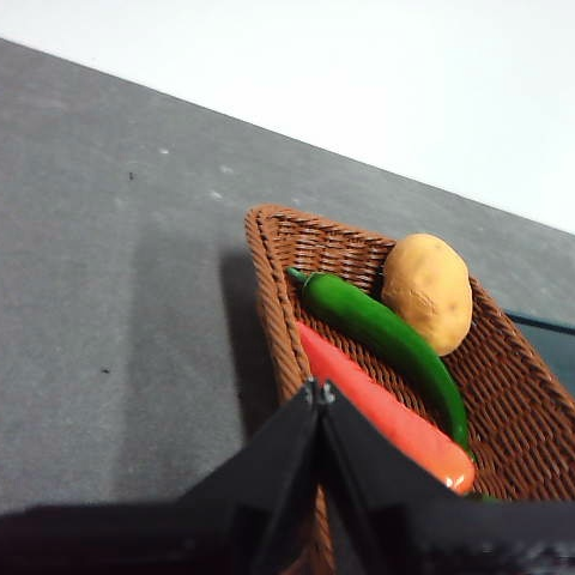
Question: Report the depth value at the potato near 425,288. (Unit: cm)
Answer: I'd say 36.4 cm.

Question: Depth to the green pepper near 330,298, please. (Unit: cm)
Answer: Somewhere near 35.7 cm.

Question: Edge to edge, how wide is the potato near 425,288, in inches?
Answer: I'd estimate 2.9 in.

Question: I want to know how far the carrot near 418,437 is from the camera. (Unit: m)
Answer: It's 0.262 m away.

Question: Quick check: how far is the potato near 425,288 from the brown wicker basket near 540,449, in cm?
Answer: About 12.0 cm.

